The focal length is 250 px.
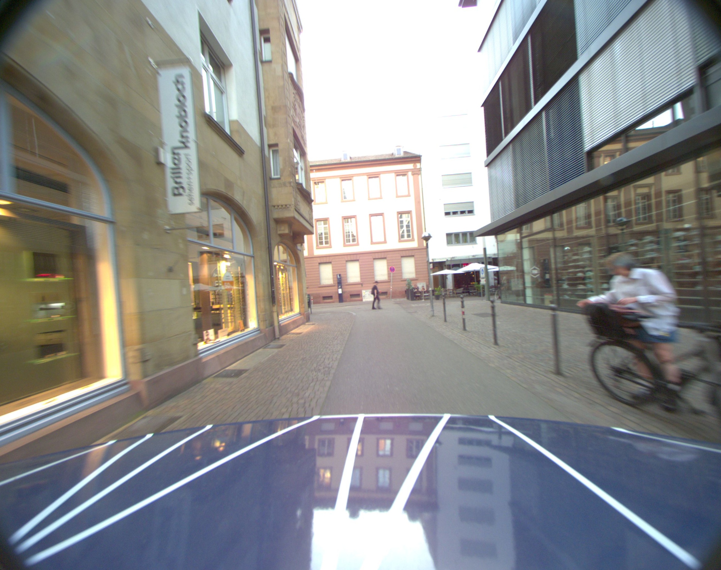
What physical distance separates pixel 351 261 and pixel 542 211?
17.7 m

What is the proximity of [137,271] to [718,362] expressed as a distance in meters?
6.01

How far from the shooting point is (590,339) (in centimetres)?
307

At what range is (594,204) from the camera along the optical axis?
780 cm

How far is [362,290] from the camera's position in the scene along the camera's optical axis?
24955 mm

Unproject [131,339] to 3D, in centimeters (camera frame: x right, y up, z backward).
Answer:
(-296, -66, -325)

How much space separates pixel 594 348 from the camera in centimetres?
303

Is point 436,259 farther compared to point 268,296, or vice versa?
point 436,259

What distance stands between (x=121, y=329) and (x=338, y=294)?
21.8m

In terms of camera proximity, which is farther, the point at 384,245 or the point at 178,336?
the point at 384,245

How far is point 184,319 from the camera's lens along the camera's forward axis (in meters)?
4.15

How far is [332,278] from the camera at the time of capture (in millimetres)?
25298

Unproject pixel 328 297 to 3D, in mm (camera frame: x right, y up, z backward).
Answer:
(-3313, -919, -25286)

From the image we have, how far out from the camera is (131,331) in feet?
10.7

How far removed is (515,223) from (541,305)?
12.8ft

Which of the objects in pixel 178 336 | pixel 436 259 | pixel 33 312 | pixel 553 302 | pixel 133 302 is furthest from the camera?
pixel 436 259

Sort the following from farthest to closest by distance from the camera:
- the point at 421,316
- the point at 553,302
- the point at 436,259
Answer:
the point at 436,259 → the point at 421,316 → the point at 553,302

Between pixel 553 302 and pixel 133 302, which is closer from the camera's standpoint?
pixel 133 302

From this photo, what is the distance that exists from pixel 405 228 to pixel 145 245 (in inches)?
912

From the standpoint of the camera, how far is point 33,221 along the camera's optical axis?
98.5 inches

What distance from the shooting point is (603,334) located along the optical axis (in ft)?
9.28

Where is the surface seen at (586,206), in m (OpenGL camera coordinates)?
(7.29, 2.61, -8.21)

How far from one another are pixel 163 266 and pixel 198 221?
2.37 metres
